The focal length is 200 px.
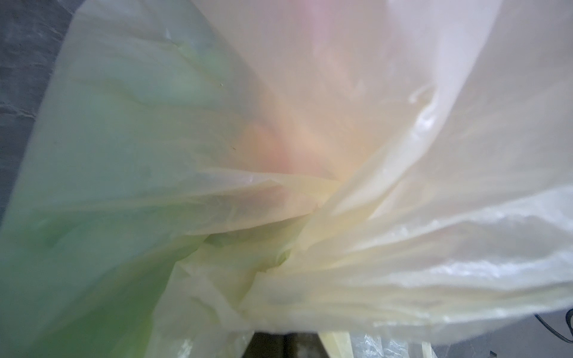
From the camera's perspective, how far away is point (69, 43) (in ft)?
0.35

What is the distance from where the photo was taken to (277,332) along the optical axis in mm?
65
